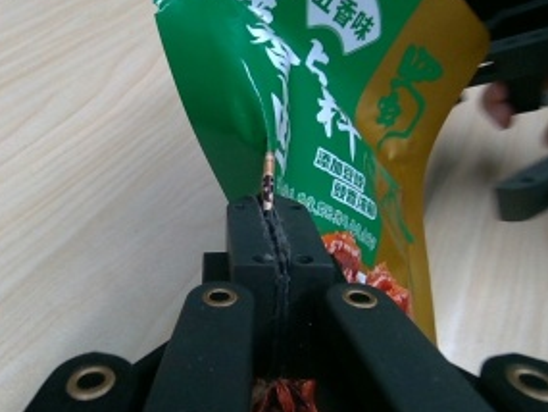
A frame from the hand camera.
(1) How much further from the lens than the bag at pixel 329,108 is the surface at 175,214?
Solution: 0.064 m
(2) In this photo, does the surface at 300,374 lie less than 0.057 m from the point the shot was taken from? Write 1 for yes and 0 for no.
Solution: 0
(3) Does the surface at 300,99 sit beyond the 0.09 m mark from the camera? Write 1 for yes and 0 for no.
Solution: 1
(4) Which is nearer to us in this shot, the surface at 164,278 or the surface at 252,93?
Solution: the surface at 252,93
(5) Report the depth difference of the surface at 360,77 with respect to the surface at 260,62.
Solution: 0.053 m
